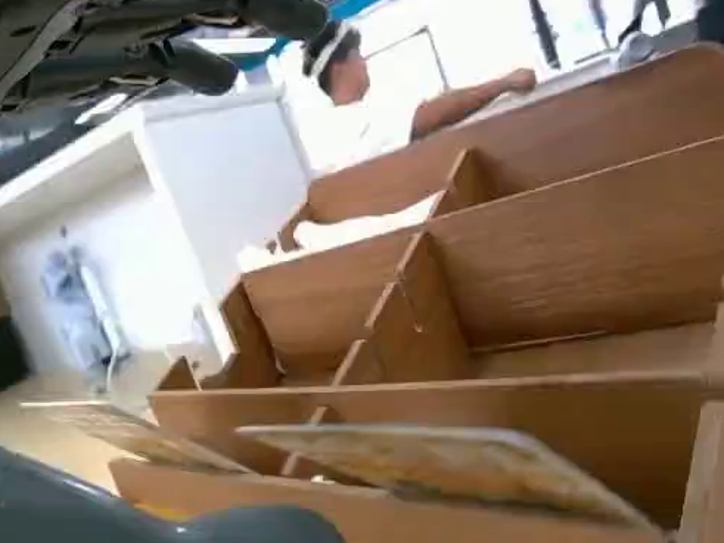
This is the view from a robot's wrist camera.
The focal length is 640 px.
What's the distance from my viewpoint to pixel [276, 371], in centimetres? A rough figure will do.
Estimated at 31 centimetres.

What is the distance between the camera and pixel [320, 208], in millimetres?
I'd estimate 329 millimetres.

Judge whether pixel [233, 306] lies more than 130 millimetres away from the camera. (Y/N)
Y

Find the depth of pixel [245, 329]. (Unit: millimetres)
Roughly 299 millimetres from the viewpoint.

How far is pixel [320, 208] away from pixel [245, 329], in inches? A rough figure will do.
The distance is about 3 inches.

